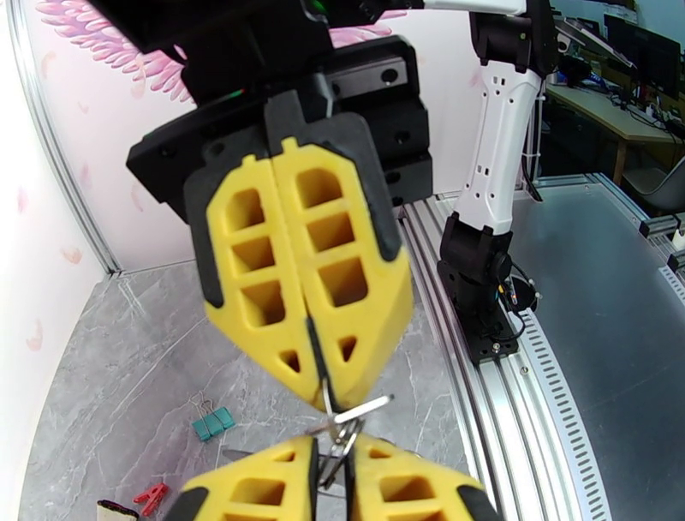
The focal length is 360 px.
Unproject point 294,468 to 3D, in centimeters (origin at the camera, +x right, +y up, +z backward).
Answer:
(-0.9, -4.4, -7.0)

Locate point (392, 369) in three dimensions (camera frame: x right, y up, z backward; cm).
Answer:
(7.3, -12.9, -44.1)

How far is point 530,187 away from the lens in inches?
26.11

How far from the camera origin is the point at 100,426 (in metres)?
0.425

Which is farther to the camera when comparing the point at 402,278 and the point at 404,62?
the point at 404,62

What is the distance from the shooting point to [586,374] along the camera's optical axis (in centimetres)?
36.3

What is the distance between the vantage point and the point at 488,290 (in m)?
0.436

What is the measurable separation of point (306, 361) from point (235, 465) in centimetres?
3.0

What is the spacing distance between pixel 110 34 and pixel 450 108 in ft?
2.314

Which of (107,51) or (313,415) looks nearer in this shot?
(313,415)

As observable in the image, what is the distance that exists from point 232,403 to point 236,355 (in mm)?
82

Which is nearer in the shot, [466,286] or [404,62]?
[404,62]

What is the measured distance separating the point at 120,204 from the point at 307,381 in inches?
32.11

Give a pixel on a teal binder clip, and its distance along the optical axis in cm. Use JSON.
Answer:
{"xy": [213, 422], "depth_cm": 41.0}

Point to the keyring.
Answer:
(343, 435)

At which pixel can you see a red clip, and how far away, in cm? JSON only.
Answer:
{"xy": [153, 494], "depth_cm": 32.8}

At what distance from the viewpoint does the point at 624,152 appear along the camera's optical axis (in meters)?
1.117

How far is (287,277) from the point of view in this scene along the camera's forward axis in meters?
0.082

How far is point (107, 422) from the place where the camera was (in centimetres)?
43.0

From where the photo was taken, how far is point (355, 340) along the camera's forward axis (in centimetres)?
7.8
